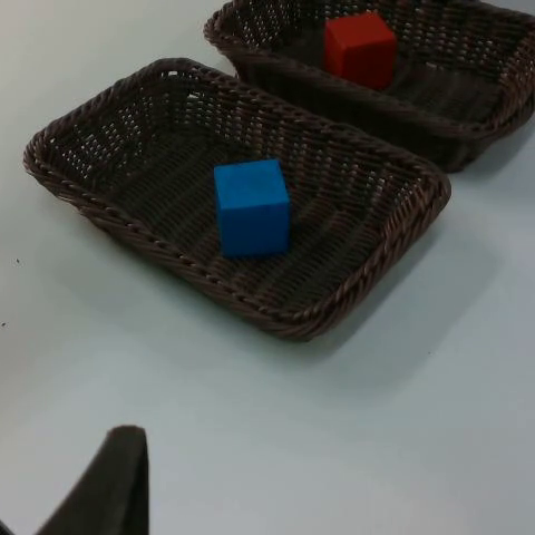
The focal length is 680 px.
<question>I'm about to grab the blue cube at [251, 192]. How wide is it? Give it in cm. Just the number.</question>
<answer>5.0</answer>
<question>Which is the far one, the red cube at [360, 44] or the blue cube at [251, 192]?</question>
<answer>red cube</answer>
